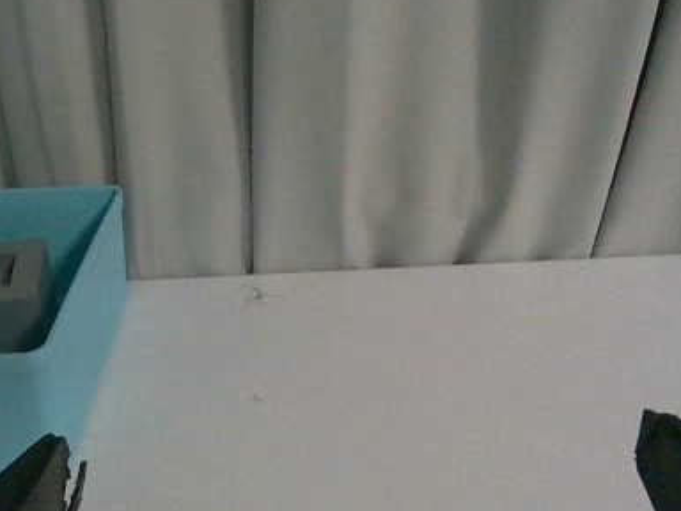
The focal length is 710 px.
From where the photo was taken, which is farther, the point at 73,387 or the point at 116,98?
the point at 116,98

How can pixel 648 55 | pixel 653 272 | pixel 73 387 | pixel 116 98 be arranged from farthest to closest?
pixel 653 272 > pixel 648 55 > pixel 116 98 > pixel 73 387

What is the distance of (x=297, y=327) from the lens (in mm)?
600

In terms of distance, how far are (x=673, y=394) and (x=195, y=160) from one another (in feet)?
1.364

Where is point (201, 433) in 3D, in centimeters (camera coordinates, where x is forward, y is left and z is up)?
(48.3, 9.8, -12.5)

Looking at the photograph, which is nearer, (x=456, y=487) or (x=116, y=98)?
(x=456, y=487)

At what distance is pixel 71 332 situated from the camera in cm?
43.4

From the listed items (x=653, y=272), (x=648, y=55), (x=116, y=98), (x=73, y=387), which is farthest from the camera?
(x=653, y=272)

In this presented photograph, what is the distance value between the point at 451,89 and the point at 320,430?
298 millimetres

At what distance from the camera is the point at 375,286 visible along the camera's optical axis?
66.2 centimetres

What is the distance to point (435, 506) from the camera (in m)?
0.438

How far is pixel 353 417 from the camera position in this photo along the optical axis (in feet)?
1.659

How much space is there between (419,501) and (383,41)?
34.3cm

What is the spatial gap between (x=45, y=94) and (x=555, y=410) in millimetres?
457

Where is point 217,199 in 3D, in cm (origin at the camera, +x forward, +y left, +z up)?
(62.3, 11.0, 4.9)

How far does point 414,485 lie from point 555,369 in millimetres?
173

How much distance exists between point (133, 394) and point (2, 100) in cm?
26.3

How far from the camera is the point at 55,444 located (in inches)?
3.57

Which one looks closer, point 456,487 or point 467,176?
point 456,487

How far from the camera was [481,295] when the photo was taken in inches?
25.83

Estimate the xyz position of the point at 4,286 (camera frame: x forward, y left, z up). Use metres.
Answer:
(0.476, 0.237, -0.022)

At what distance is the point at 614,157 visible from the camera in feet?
2.118

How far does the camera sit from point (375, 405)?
1.700 feet
